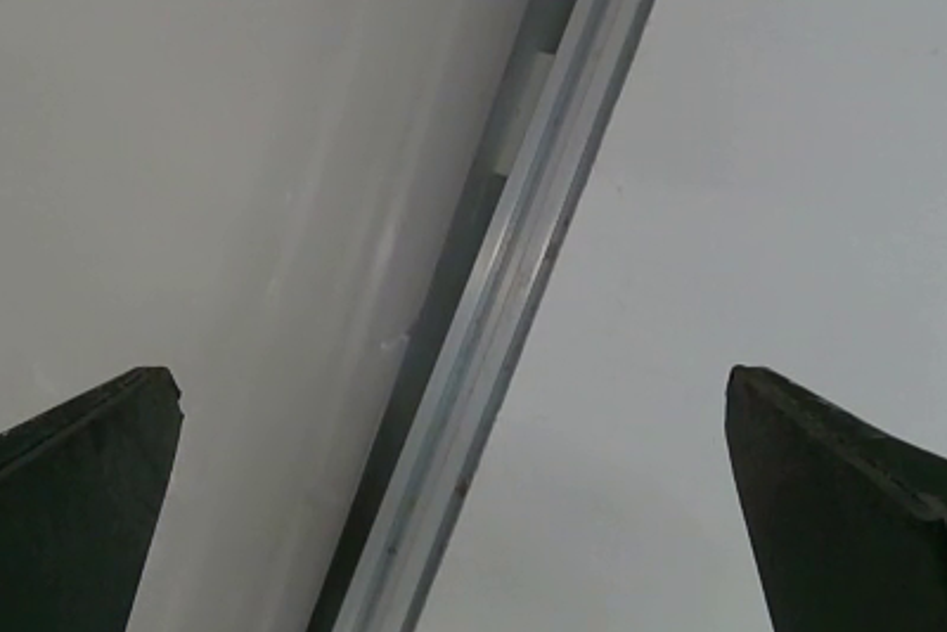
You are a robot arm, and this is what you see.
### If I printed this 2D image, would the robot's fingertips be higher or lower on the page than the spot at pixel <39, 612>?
higher

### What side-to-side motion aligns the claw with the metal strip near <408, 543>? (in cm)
left by 3.0 centimeters

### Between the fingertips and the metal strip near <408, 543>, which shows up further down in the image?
the metal strip near <408, 543>

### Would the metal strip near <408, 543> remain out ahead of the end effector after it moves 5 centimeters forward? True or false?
true

